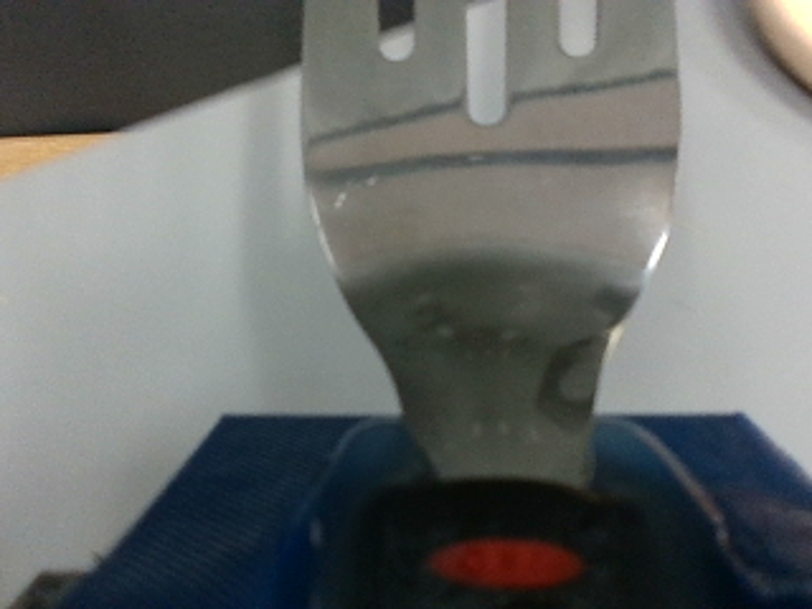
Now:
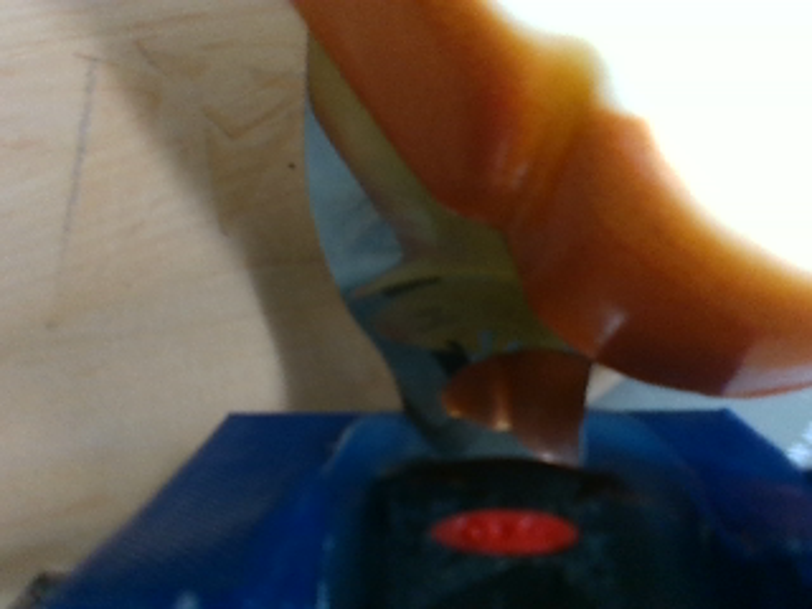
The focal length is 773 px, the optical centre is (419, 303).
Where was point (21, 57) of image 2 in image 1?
out of view
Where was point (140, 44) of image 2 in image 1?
out of view
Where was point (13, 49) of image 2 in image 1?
out of view
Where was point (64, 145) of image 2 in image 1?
out of view
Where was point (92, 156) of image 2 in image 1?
out of view
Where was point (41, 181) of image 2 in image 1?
out of view
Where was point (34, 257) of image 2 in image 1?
out of view
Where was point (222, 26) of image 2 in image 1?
out of view
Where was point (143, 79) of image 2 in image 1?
out of view
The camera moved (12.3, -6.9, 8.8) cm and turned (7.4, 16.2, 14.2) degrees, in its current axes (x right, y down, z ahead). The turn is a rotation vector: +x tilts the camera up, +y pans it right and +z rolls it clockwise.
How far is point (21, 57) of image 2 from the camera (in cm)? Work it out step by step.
Match in image 1: out of view, so can't triangulate
Depth by eye ~ 13.2 cm
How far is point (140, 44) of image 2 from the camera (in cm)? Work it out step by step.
Match in image 1: out of view, so can't triangulate
Depth by eye ~ 13.6 cm
